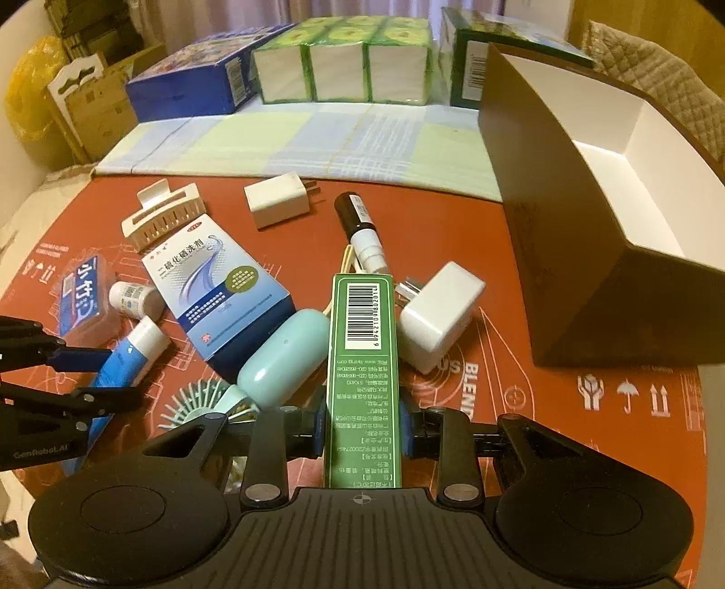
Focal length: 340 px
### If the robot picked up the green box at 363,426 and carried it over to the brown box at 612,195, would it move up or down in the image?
Up.

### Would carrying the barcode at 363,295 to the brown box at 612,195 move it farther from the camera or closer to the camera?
Farther.

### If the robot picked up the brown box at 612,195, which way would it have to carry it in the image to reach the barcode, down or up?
Down.

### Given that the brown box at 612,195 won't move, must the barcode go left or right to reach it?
Right.

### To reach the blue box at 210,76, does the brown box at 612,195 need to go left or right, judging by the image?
Left.

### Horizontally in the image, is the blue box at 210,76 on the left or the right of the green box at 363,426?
Left.

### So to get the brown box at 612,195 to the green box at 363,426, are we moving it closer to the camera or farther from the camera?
Closer.

